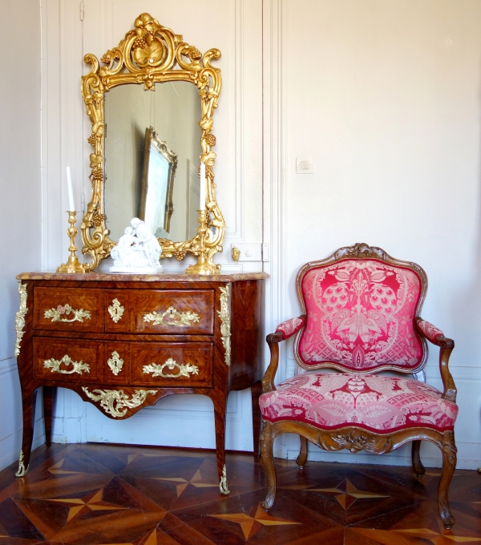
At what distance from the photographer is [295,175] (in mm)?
2758

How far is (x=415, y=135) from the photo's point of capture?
2.65 metres

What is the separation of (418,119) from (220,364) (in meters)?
1.66

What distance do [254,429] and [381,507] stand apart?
0.78m

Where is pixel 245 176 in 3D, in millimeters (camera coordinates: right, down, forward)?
(29, -539, 2805)

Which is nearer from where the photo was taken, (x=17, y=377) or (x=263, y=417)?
(x=263, y=417)

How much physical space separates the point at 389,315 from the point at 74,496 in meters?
1.68

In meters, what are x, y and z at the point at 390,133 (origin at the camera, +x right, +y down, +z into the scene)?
(0.80, -0.74, 2.67)

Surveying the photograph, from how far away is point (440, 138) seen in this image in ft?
8.61

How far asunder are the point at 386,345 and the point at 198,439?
46.8 inches

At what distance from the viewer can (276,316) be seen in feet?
9.12

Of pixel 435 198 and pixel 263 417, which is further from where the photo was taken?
pixel 435 198

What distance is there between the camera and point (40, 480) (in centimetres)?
239

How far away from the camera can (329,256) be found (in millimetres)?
2684

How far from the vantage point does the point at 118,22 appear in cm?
290

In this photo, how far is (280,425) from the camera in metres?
2.04

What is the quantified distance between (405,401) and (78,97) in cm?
243

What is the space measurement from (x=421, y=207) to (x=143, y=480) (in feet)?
6.49

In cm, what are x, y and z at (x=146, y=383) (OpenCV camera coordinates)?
(-43, 50, 225)

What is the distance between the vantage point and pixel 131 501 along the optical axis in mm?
2170
